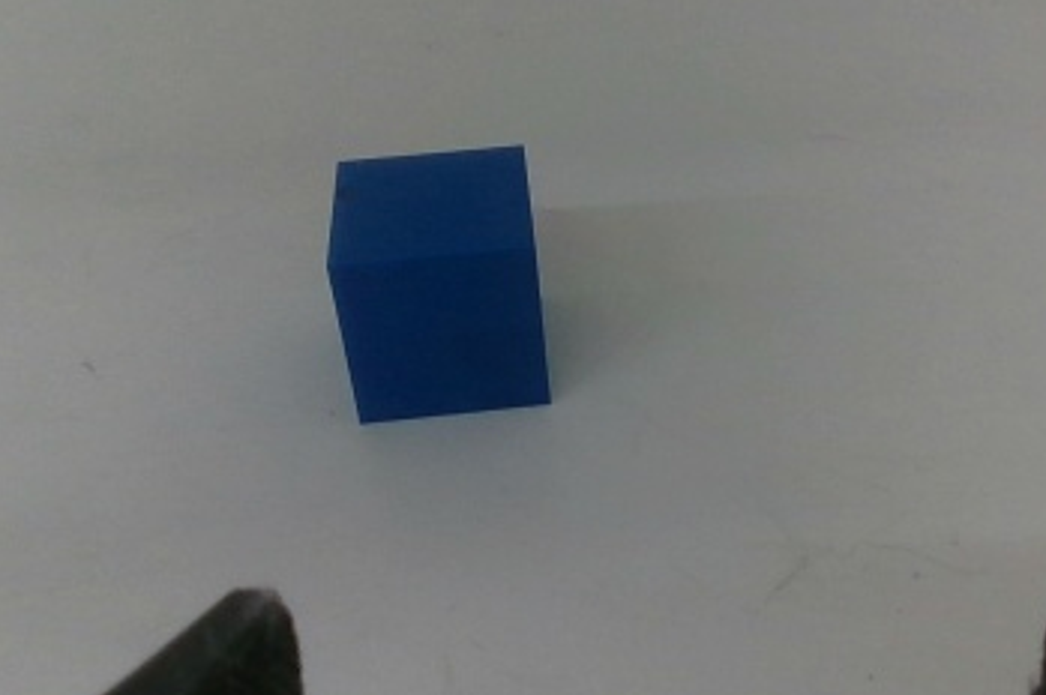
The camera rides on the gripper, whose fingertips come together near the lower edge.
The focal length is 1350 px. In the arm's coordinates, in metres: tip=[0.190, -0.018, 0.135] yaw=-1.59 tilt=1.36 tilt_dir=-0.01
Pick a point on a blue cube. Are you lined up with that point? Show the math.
Blue cube: at (439, 280)
Spot straight below the gripper: below the picture
Gap right in the picture ≈ -0.049 m
Gap up in the picture ≈ 0.200 m
Picture right, in the arm's axes = (cos(yaw), sin(yaw)) = (cos(-1.59), sin(-1.59)) = (-0.019, -1.000)
Picture up, in the arm's axes = (-sin(yaw), cos(yaw)) = (1.000, -0.019)
Move = gap right × picture right + gap up × picture up = -0.049 × (-0.019, -1.000) + 0.200 × (1.000, -0.019) = (0.201, 0.045) m
Goal = tip + move = (0.190, -0.018) + (0.201, 0.045) = (0.391, 0.027) m
Length of the move = √(0.201² + 0.045²) = 0.206 m
Lined up (within 0.02 m)? 0.206 ≥ 0.02, so no
